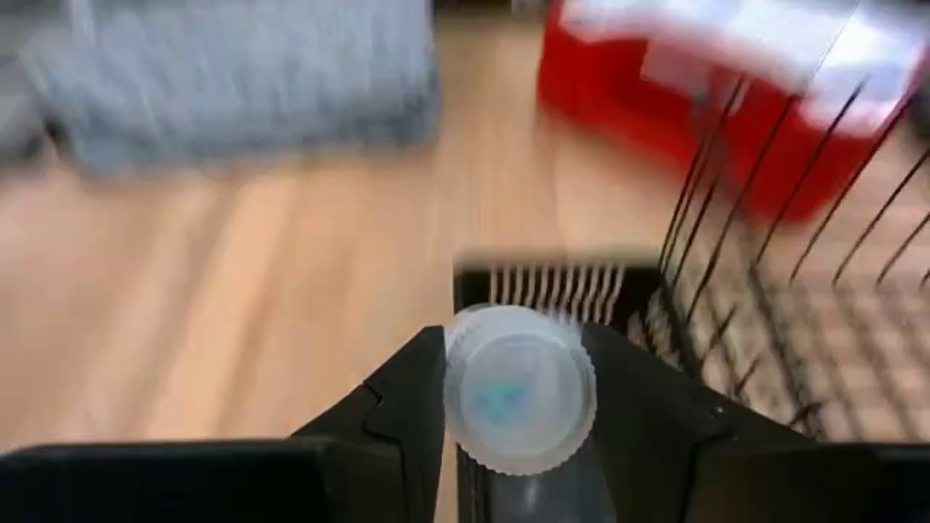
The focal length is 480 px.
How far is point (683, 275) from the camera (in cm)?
31.2
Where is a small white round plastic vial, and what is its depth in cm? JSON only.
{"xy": [520, 391], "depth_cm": 10.2}
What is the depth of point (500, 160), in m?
0.375
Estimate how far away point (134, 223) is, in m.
0.336
